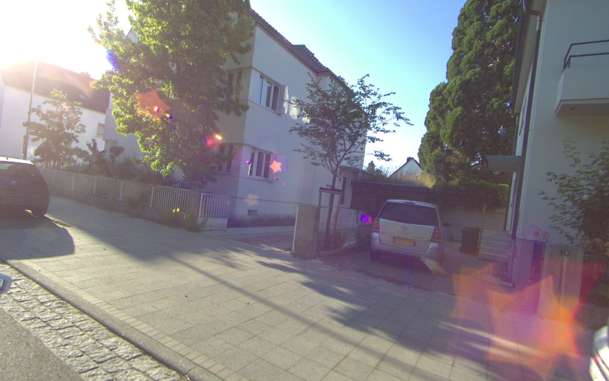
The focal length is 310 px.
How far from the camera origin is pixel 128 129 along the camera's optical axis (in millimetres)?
9520

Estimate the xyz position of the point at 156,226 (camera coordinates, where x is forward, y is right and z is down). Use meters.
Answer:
(9.34, -4.46, 0.78)

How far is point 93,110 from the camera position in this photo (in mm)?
33158

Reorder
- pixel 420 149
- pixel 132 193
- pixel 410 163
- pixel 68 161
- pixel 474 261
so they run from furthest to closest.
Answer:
pixel 410 163, pixel 420 149, pixel 68 161, pixel 132 193, pixel 474 261

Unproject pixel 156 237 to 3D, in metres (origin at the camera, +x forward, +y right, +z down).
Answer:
(7.73, -3.69, 0.90)

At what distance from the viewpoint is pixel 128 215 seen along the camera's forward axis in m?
10.8

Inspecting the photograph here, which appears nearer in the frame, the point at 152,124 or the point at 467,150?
the point at 152,124

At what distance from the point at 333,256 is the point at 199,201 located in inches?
169

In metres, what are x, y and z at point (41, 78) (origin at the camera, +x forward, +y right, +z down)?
(31.22, -26.42, -11.59)

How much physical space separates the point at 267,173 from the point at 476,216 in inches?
512

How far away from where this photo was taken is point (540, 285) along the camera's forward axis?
518cm

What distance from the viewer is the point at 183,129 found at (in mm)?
8798

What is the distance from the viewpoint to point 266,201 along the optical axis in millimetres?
13762

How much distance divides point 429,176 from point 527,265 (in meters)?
18.9

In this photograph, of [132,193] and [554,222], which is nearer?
[554,222]

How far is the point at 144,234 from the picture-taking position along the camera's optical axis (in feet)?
26.0

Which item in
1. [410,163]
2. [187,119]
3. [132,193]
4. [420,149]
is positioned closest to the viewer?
[187,119]

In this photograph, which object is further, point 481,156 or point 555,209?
point 481,156

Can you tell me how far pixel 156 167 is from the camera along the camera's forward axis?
32.4ft

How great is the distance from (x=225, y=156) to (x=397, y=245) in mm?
8206

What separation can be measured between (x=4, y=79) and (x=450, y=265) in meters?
38.0

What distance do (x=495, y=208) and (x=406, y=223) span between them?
13.5 metres

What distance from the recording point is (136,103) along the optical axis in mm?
8821
